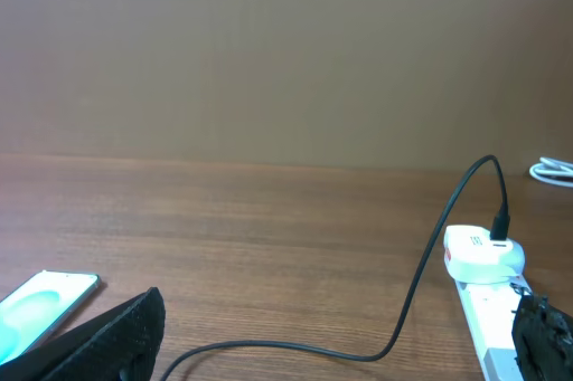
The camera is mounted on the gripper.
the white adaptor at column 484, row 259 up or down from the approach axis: down
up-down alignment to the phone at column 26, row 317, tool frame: 6.6 inches down
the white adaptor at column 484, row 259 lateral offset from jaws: 5.1 inches to the right
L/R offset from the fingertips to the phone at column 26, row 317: 10.7 inches to the left
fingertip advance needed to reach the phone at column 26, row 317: 6.2 inches
